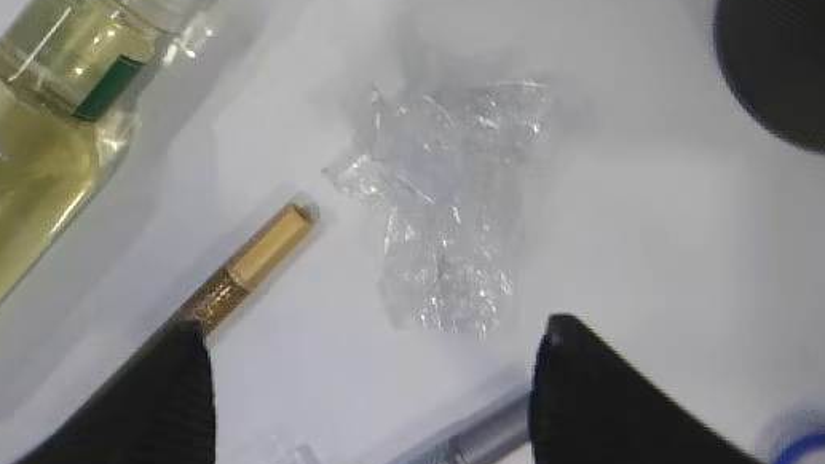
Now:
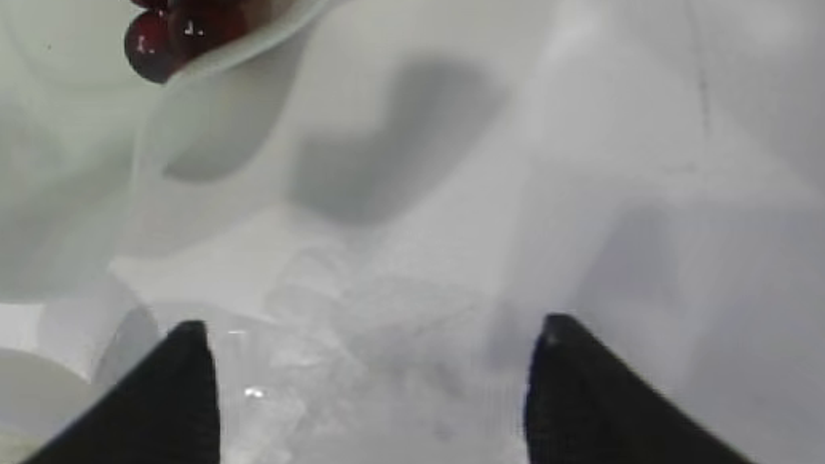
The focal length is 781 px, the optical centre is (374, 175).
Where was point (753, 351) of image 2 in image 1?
[610, 67]
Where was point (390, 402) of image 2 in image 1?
[392, 46]
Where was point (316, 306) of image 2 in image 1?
out of view
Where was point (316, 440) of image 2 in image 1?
[335, 57]
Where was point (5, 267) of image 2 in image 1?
out of view
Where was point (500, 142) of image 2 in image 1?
out of view
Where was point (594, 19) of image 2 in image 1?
out of view
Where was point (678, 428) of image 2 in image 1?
on the gripper
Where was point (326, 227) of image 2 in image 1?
out of view
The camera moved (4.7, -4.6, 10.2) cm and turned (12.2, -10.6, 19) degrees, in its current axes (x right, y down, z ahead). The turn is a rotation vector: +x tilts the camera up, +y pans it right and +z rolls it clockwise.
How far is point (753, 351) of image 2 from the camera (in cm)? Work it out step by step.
Match in image 1: (610, 67)
Lens distortion: small
Without the rotation = (610, 67) rotated by (-12.2, 10.6, -19) degrees = (746, 130)
Disparity in y = 130 - 351 = -221 px
Pixels from centre = 130 - 175 = -45 px
Depth = (focal length × move down - pixels from centre × move ahead) / disparity = (781 × (-4.6) - (-45) × 10.2) / (-221) = (-3592.6 - (-459)) / (-221) = -3133.6 / (-221) = 14.2 cm
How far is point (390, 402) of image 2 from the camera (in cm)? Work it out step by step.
Match in image 1: (392, 46)
Lens distortion: small
Without the rotation = (392, 46) rotated by (-12.2, 10.6, -19) degrees = (519, 187)
Disparity in y = 187 - 402 = -215 px
Pixels from centre = 187 - 175 = 12 px
Depth = (focal length × move down - pixels from centre × move ahead) / disparity = (781 × (-4.6) - 12 × 10.2) / (-215) = (-3592.6 - 122.4) / (-215) = -3715 / (-215) = 17.3 cm
